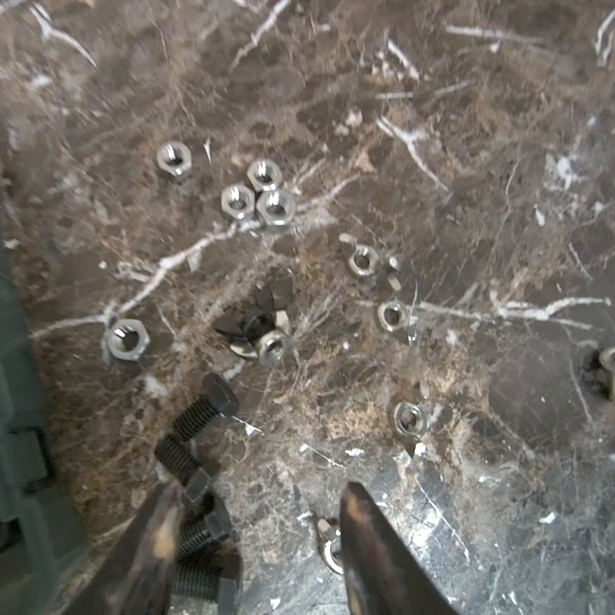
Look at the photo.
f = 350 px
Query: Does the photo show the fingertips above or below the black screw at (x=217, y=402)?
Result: below
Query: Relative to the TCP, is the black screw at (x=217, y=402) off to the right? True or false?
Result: false
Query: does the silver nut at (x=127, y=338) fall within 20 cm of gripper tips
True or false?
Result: true
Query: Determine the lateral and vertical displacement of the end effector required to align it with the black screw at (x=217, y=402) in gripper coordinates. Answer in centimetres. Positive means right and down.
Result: -2.1, 3.2
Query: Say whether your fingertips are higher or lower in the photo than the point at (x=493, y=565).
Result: higher
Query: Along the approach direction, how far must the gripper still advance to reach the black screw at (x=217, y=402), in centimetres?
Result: 7.3
